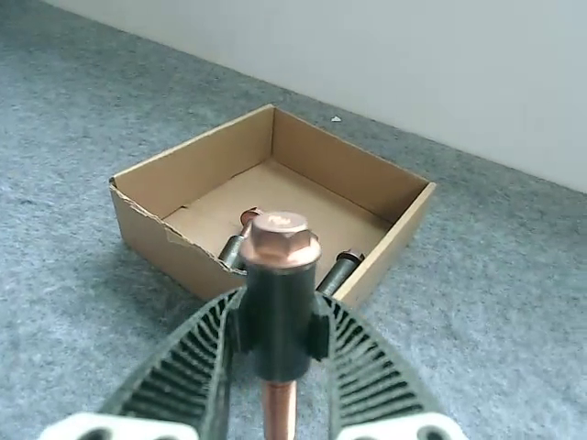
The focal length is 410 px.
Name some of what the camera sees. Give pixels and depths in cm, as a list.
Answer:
- box (166, 184): 28.0 cm
- pale wall (440, 54): 39.6 cm

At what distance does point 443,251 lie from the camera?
1.031 feet

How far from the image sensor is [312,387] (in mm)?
218

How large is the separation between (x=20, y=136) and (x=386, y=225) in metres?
0.314

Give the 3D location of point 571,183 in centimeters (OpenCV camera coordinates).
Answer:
(26.3, -3.6, 40.8)

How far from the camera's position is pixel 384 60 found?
42.2 centimetres

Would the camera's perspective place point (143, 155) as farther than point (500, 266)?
Yes

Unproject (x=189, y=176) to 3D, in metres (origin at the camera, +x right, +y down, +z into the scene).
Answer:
(-0.082, -0.031, 0.295)

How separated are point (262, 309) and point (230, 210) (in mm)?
213

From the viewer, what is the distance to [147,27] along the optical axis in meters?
0.535

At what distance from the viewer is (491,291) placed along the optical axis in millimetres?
289

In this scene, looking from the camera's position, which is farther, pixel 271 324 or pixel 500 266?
pixel 500 266

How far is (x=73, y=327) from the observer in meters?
0.225

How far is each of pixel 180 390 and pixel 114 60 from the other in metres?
0.500

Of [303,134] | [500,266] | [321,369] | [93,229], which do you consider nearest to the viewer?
[321,369]

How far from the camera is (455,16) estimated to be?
14.66 inches

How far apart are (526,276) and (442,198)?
0.312 feet

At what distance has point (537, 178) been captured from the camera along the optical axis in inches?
16.37
